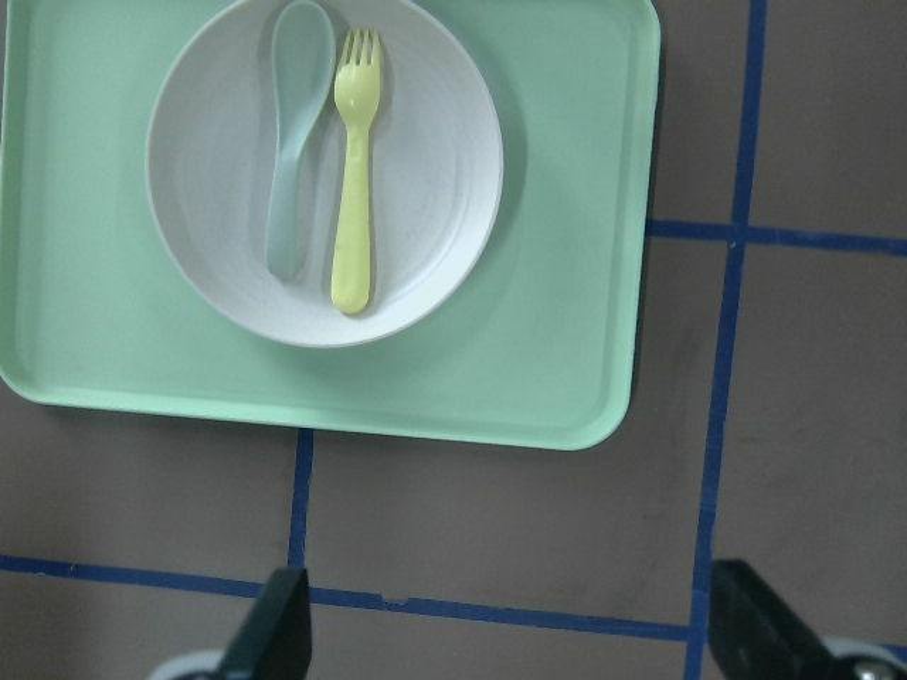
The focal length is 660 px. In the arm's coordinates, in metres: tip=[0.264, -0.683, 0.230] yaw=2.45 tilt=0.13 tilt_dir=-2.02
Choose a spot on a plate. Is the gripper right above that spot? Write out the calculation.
Plate: pixel (213, 133)
Going straight down, the gripper lands at: (493, 446)
Error right in the picture ≈ -0.156 m
Error up in the picture ≈ 0.187 m
Picture right, in the arm's axes = (cos(yaw), sin(yaw)) = (cos(2.45), sin(2.45)) = (-0.770, 0.638)
Picture up, in the arm's axes = (-sin(yaw), cos(yaw)) = (-0.638, -0.770)
Move = error right * picture right + error up * picture up = -0.156 * (-0.770, 0.638) + 0.187 * (-0.638, -0.770) = (0.001, -0.244) m
New position = tip + move = (0.264, -0.683) + (0.001, -0.244) = (0.265, -0.927) m
Distance to move = sqrt(0.001^2 + (-0.244)^2) = 0.244 m
Lined up (within 0.02 m)? 0.244 >= 0.02, so no
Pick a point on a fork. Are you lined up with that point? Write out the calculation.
Fork: pixel (357, 84)
Going straight down, the gripper lands at: (493, 446)
Error right in the picture ≈ -0.069 m
Error up in the picture ≈ 0.208 m
Picture right, in the arm's axes = (cos(yaw), sin(yaw)) = (cos(2.45), sin(2.45)) = (-0.770, 0.638)
Picture up, in the arm's axes = (-sin(yaw), cos(yaw)) = (-0.638, -0.770)
Move = error right * picture right + error up * picture up = -0.069 * (-0.770, 0.638) + 0.208 * (-0.638, -0.770) = (-0.080, -0.204) m
New position = tip + move = (0.264, -0.683) + (-0.080, -0.204) = (0.184, -0.887) m
Distance to move = sqrt((-0.080)^2 + (-0.204)^2) = 0.219 m
Lined up (within 0.02 m)? 0.219 >= 0.02, so no
